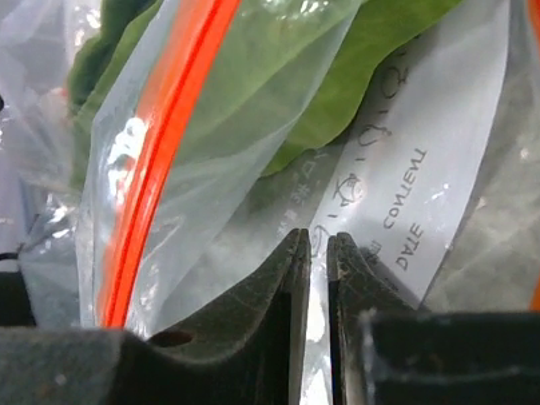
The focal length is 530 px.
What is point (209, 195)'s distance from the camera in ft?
0.549

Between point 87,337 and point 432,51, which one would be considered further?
point 432,51

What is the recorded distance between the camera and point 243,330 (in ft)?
0.264

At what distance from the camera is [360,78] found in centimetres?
13.5

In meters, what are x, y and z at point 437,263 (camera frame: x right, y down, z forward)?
(0.041, 0.015, 0.124)

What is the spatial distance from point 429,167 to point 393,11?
4.0cm

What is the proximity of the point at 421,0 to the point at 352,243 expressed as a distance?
6.1 cm

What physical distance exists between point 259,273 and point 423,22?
7.2 centimetres

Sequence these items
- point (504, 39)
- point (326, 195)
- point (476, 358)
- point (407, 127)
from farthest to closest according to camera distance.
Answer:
1. point (326, 195)
2. point (407, 127)
3. point (504, 39)
4. point (476, 358)

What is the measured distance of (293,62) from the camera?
129mm

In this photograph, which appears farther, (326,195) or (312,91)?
(326,195)

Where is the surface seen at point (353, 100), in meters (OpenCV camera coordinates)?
(0.023, -0.028, 0.140)

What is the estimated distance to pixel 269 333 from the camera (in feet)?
0.262

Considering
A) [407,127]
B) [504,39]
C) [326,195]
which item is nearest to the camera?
[504,39]

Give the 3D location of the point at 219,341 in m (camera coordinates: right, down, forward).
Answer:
(-0.007, 0.019, 0.075)

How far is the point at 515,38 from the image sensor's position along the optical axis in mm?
113

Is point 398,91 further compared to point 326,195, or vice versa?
point 326,195

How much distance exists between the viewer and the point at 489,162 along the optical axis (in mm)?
116

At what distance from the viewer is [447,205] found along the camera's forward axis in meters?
0.124

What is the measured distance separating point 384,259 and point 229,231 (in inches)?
3.40

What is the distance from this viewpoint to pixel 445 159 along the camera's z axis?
0.126 metres

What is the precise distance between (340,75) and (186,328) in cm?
7.9
